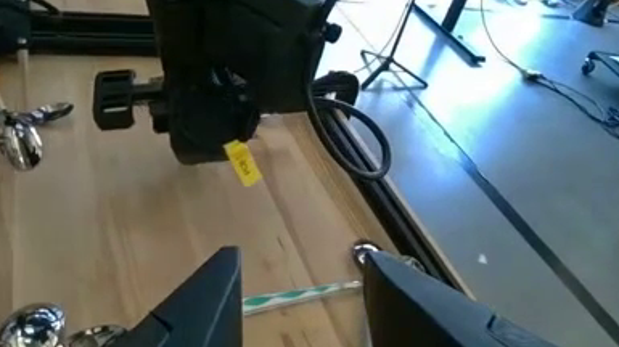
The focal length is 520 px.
1. Estimate the camera's range to the spot at column 526, row 196.
[a] 4.66 meters
[b] 1.15 meters
[c] 0.57 meters
[d] 2.32 meters
[d] 2.32 meters
2. Depth check: which is nearer the camera, the spot at column 164, row 346 or the spot at column 497, row 209?
[a] the spot at column 164, row 346
[b] the spot at column 497, row 209
[a] the spot at column 164, row 346
3. Is the camera more than 0.8 meters away from the spot at column 36, row 269?
[a] No
[b] Yes
[a] No
4. Quick one: depth of the spot at column 505, row 193?
[a] 1.23 meters
[b] 0.35 meters
[c] 2.30 meters
[d] 0.66 meters
[c] 2.30 meters
5. dist the spot at column 505, row 193 to the spot at column 397, row 132?
[a] 0.25 meters
[b] 2.47 meters
[c] 0.54 meters
[d] 1.15 meters
[c] 0.54 meters
